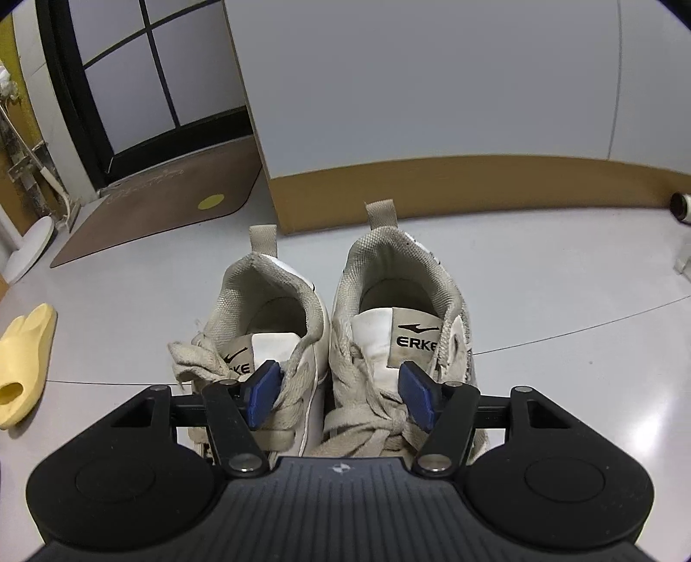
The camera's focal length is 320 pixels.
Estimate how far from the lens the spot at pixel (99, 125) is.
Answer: I'd say 0.671 m.
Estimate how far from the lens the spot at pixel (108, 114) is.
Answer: I'd say 0.660 m.
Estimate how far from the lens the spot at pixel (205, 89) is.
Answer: I'd say 0.674 m.
